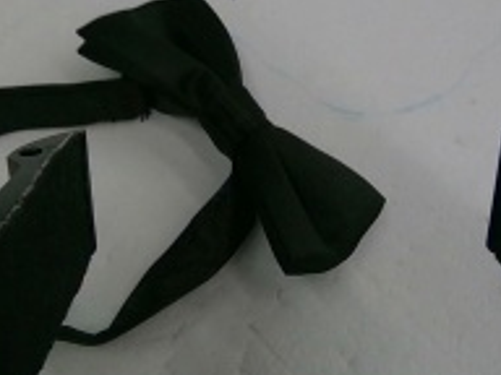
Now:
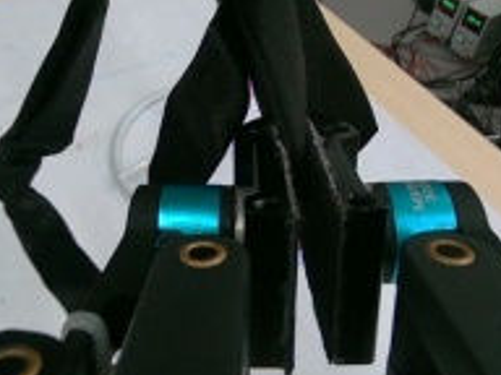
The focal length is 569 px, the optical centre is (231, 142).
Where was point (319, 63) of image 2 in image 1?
moved
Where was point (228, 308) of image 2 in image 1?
on the gripper
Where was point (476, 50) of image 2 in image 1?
out of view
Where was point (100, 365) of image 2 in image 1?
on the gripper
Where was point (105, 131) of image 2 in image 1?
out of view
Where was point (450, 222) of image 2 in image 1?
on the gripper
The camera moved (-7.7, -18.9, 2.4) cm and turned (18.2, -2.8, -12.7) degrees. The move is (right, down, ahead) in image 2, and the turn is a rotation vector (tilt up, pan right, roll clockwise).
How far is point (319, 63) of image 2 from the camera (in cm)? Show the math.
In image 1: it moved, so can't triangulate
Depth ≈ 11.7 cm
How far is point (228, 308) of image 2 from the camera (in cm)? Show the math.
In image 1: it moves with the camera, so can't triangulate
Depth ≈ 6.1 cm
